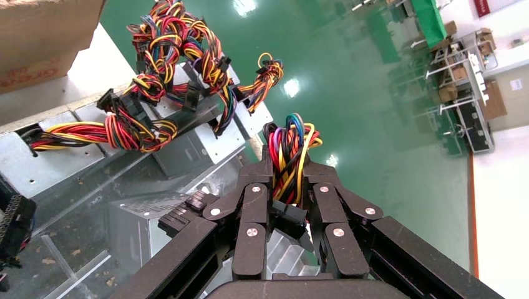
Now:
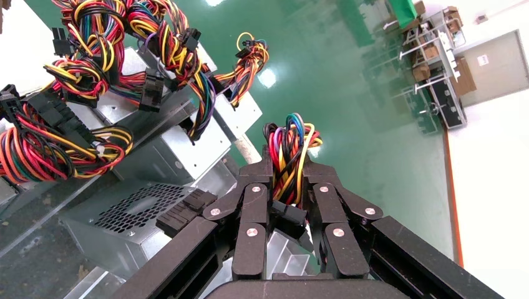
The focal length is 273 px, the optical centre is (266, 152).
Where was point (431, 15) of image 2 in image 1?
[462, 36]
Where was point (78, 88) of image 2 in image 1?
[149, 93]
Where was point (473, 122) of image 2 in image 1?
[502, 148]
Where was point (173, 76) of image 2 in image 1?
[207, 86]
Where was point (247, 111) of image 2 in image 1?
[261, 117]
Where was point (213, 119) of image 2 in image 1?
[233, 120]
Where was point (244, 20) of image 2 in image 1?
[271, 33]
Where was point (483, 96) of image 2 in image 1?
[514, 121]
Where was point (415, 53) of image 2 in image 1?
[442, 73]
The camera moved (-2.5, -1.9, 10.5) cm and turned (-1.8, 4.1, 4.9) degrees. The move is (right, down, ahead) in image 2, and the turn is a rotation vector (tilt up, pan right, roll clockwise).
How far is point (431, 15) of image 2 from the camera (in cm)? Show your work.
Same point in image 1: (462, 36)
Lens distortion: small
Without the rotation = (462, 36) rotated by (1.8, -4.1, -4.9) degrees = (426, 16)
Parallax in x = 426 − 431 = -5 px, too small to triangulate
Estimated depth ≈ 538.7 cm
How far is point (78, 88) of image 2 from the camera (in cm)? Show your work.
Same point in image 1: (149, 93)
Lens distortion: small
Without the rotation = (149, 93) rotated by (1.8, -4.1, -4.9) degrees = (119, 93)
Parallax in x = 119 − 78 = 41 px
Pixels from centre = 119 − 266 = -147 px
Depth = (focal length × move right − pixels from centre × move ahead) / parallax = (273 × (-2.5) − (-147) × 10.5) / 41 = (-682.5 − (-1543.5)) / 41 = 861 / 41 = 21.0 cm
